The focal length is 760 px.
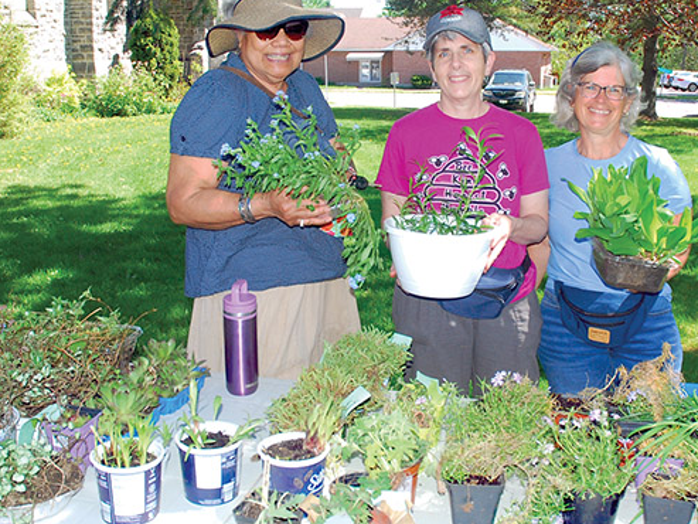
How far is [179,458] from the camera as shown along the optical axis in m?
1.89

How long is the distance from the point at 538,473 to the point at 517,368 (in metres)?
0.87

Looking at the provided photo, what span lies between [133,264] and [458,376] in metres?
3.84

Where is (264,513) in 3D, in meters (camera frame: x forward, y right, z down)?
(1.49, -0.16, 0.48)

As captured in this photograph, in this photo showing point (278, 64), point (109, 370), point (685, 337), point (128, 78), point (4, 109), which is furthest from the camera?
point (128, 78)

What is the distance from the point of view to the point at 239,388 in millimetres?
2157

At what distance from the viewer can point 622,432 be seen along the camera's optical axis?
172 centimetres

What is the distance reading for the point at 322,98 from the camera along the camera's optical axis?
2.56 meters

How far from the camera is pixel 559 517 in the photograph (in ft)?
5.34

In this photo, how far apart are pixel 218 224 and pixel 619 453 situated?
122 centimetres

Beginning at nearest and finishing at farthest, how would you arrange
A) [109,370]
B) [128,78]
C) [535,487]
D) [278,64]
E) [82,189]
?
[535,487]
[109,370]
[278,64]
[82,189]
[128,78]

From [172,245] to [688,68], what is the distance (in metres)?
67.5

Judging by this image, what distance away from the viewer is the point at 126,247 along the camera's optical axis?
20.4 feet

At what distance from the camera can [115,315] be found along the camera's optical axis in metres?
2.07

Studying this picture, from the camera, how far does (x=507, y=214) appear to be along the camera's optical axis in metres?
2.35

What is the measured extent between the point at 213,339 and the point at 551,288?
1131mm

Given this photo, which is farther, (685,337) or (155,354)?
(685,337)

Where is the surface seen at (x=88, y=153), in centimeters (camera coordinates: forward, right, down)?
(1049, -353, -148)

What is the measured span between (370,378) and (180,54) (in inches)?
808

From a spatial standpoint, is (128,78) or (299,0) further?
(128,78)

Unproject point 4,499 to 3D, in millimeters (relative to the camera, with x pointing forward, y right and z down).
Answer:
(1635, -701, 482)

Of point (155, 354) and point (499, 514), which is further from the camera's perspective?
point (155, 354)

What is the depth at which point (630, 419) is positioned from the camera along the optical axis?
1.74 metres
